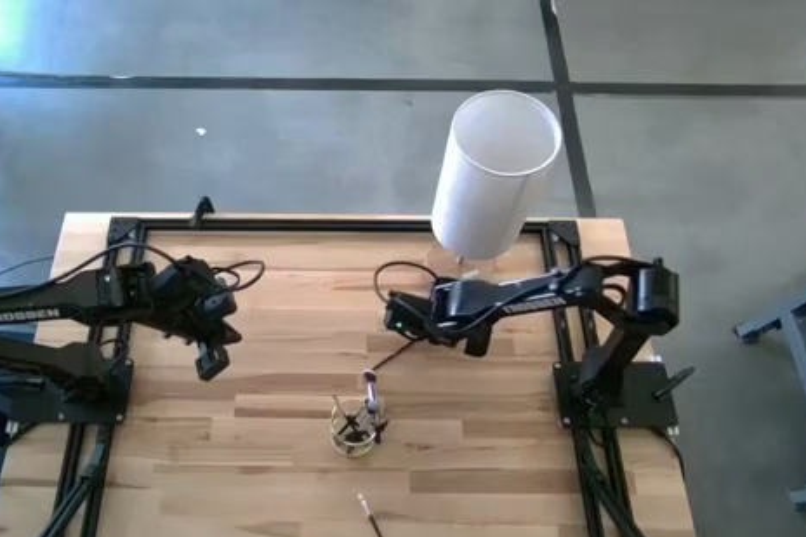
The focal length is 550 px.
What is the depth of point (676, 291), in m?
0.68
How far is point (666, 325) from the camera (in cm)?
67.6
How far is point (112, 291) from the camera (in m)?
0.73
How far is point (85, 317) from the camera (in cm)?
73.0
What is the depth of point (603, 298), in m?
0.69
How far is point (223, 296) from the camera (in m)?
0.83
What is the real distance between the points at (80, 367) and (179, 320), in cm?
20.7
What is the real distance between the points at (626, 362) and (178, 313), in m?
0.68
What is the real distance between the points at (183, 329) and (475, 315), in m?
0.43
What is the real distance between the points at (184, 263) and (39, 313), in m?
0.20
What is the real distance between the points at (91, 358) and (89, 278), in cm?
23.6
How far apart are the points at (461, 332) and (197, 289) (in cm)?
38.6
